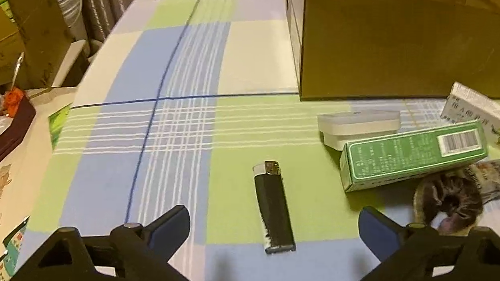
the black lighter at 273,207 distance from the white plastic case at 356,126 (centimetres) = 8.9
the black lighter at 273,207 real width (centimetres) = 2.2
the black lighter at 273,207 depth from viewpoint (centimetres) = 22.7
